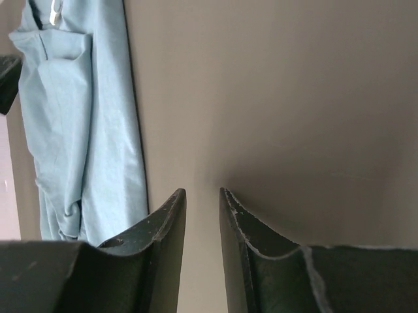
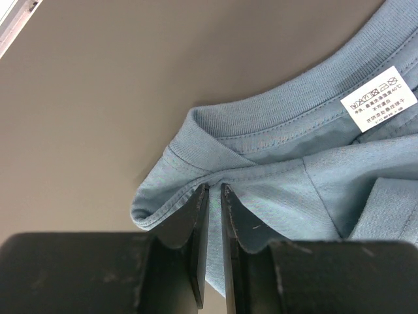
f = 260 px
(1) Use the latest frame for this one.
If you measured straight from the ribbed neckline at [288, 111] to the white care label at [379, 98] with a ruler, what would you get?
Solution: ~41 millimeters
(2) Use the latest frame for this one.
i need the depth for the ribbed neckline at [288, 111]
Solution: ~130 millimeters
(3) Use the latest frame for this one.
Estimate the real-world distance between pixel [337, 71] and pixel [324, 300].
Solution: ~119 millimeters
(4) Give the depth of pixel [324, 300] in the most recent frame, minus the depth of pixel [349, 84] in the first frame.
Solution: -69 millimeters
